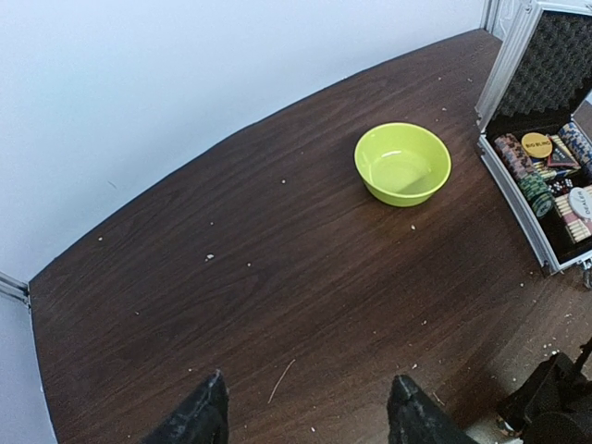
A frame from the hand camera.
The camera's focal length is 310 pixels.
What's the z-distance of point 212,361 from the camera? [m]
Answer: Around 0.320 m
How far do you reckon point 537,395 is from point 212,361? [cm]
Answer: Around 32.0 cm
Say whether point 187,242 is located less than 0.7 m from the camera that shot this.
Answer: Yes
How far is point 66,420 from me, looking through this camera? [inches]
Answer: Around 11.8 in
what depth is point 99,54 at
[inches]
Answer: Around 10.8 in
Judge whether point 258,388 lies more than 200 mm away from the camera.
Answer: Yes
